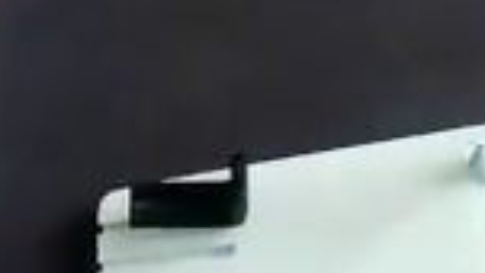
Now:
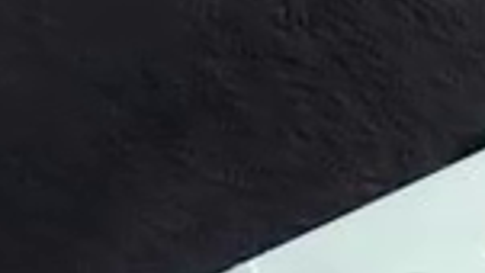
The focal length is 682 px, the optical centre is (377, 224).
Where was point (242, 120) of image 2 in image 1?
[472, 68]
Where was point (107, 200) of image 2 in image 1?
[385, 87]
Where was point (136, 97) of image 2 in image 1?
[418, 44]
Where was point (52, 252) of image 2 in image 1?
[341, 105]
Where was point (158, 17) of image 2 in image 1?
[442, 11]
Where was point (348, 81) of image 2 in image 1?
out of view
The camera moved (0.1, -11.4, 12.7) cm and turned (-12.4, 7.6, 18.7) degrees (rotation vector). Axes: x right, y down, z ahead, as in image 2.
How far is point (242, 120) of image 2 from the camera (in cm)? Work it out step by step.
In image 1: (472, 68)
Lens distortion: small
With the camera's turn undone = (472, 68) rotated by (12.4, -7.6, -18.7) degrees = (302, -104)
Shift in y = -104 - 120 = -224 px
Pixels from centre = -104 - 224 = -328 px
Depth = (focal length * move down - pixels from centre * move ahead) / shift = (682 * (-11.4) - (-328) * 12.7) / (-224) = (-7774.8 - (-4165.6)) / (-224) = -3609.2 / (-224) = 16.1 cm
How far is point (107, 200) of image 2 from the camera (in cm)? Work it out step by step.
In image 1: (385, 87)
Lens distortion: too large to triangulate
Depth by eye ~ 16.2 cm
